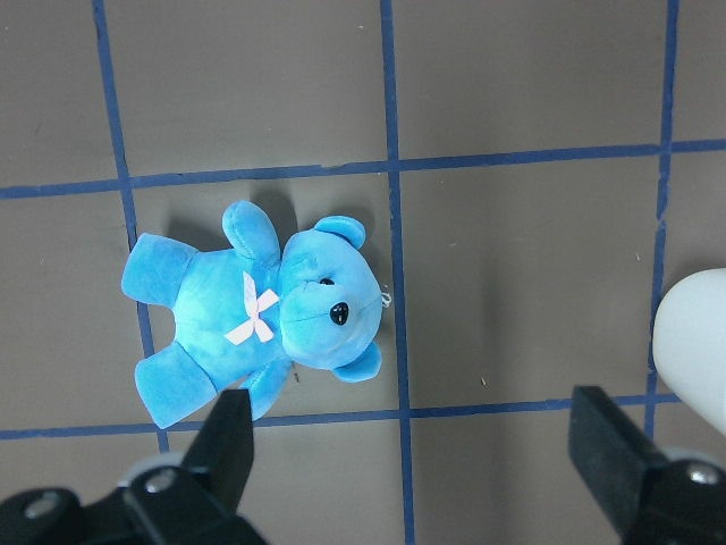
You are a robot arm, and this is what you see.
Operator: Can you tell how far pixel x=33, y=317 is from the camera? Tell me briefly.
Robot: In this image, the depth of pixel x=33, y=317 is roughly 48.0 centimeters.
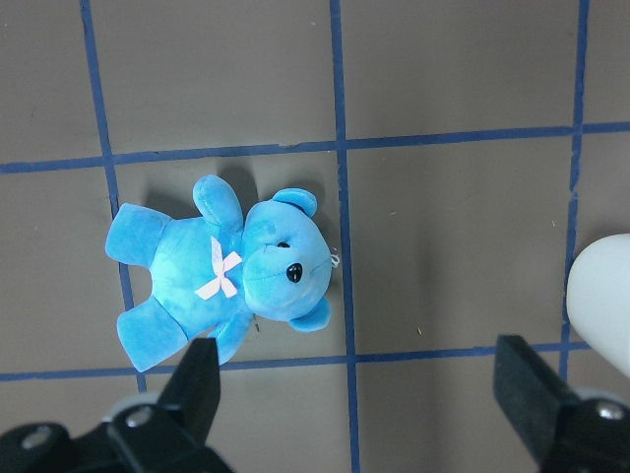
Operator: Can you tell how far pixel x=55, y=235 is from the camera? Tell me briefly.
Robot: In this image, the depth of pixel x=55, y=235 is roughly 47.4 centimeters.
